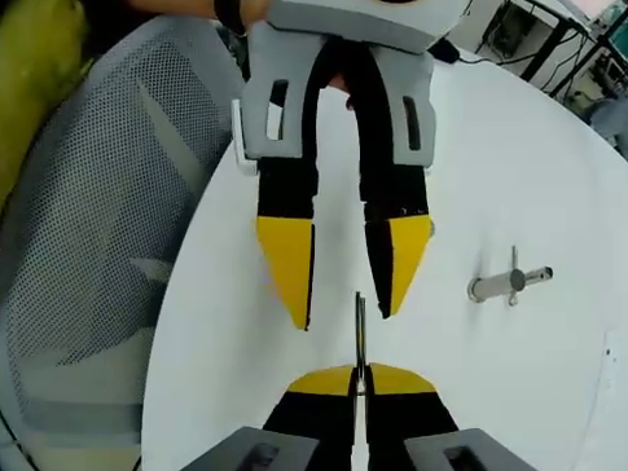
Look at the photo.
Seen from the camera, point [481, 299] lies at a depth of 22.5 cm.
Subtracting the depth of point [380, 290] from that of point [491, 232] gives 13.5 cm.
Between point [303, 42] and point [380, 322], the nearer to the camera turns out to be point [303, 42].
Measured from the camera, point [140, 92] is 19.6 cm away.
